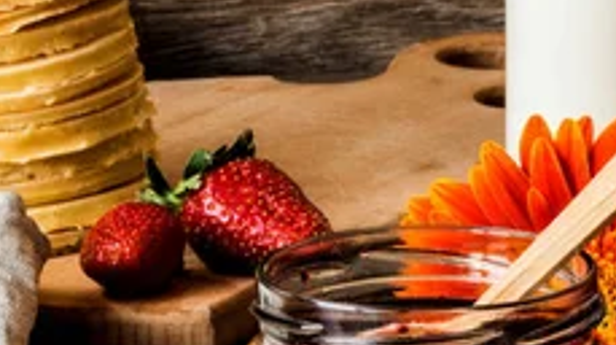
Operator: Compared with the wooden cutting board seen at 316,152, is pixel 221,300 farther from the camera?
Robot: Nope.
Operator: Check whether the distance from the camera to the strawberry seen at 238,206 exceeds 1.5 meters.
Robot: Nope.
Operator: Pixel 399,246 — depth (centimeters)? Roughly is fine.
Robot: 93 centimeters.
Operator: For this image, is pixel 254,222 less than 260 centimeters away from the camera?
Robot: Yep.
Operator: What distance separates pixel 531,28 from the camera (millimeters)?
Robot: 1163 millimeters.
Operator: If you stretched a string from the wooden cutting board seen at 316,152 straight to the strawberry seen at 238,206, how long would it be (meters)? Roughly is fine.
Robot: 0.15 meters.
